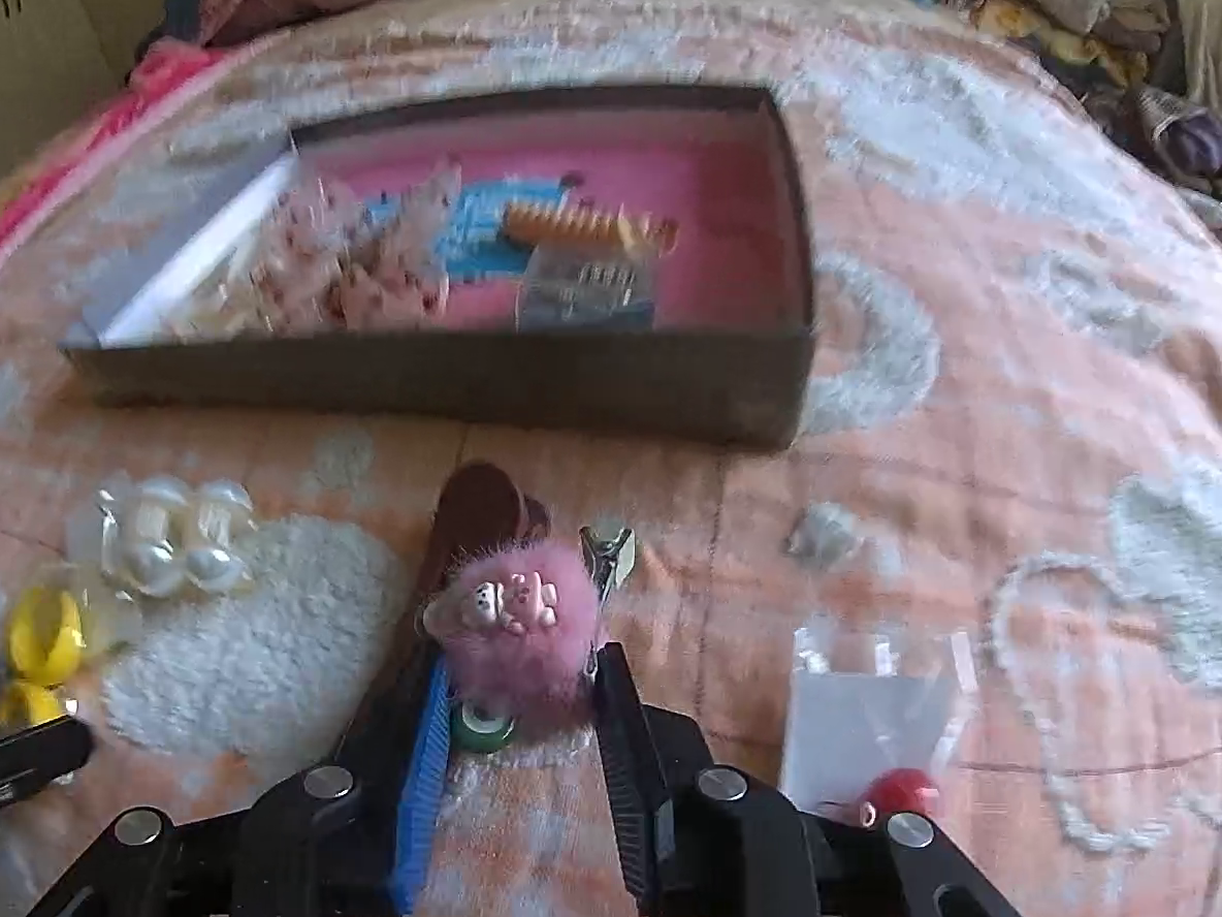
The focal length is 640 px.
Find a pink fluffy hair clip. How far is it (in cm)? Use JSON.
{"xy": [514, 621], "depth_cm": 11.9}
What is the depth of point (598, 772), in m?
0.136
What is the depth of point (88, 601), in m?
0.171
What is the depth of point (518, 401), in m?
0.183
